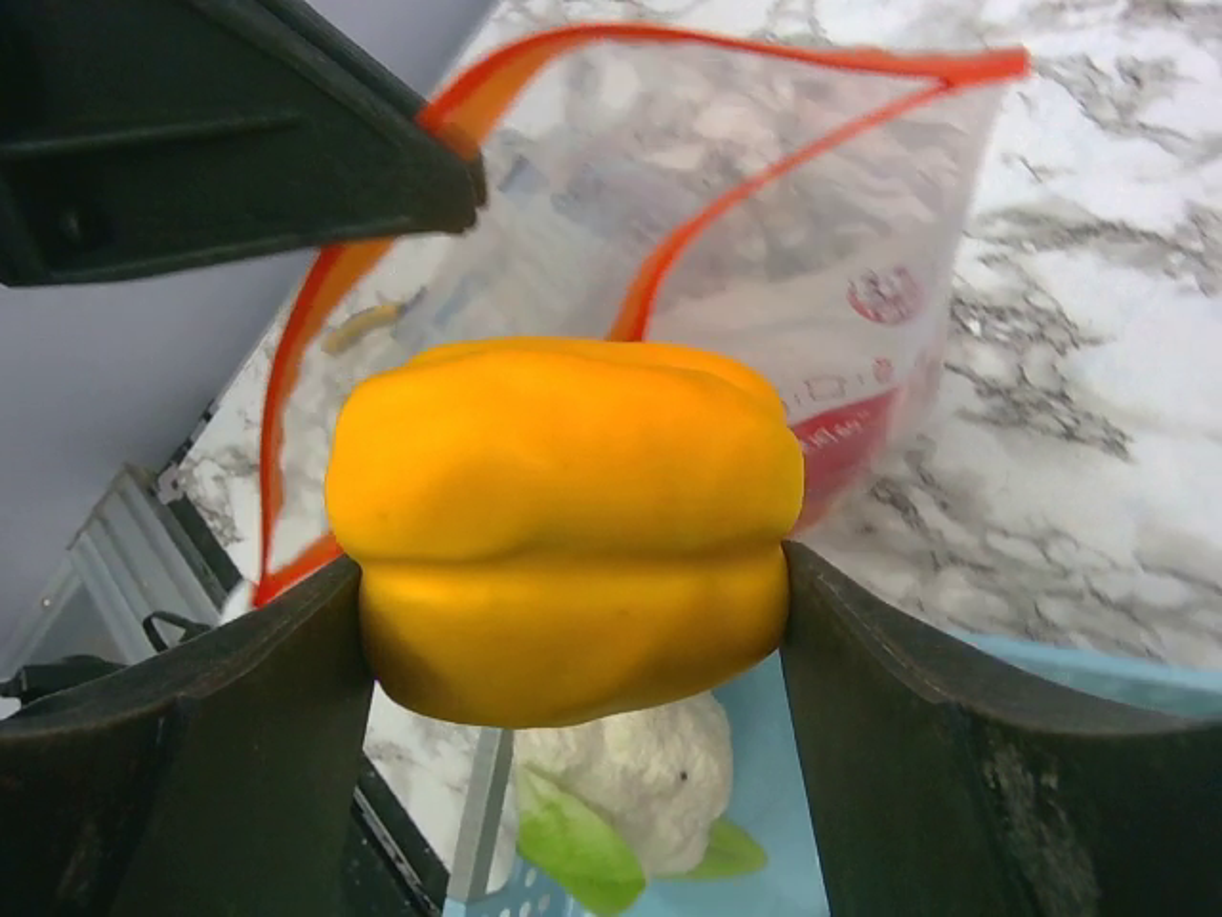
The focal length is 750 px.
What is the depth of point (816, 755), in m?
0.117
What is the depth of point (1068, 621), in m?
0.315
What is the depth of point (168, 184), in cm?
13.8
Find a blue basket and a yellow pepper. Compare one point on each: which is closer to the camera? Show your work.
Blue basket: pixel (770, 793), depth ≈ 34.7 cm
Yellow pepper: pixel (562, 514), depth ≈ 11.2 cm
Depths: 11.2 < 34.7
Closer: yellow pepper
